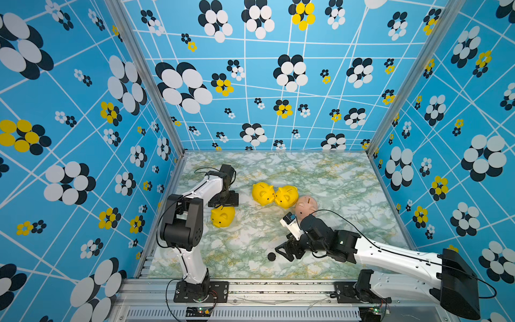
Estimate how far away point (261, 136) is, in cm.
120.0
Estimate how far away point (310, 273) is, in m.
0.798
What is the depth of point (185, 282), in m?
0.642
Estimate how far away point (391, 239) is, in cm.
88.0
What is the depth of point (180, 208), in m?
0.545
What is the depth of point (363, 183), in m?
1.072
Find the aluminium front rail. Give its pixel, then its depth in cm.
(390, 313), 69.7 cm
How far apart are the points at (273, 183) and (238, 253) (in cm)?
40.4
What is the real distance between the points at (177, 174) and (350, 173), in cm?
100.1
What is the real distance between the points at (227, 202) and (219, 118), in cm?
49.4
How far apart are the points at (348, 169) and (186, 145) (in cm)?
99.4
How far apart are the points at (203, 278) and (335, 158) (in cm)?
93.7
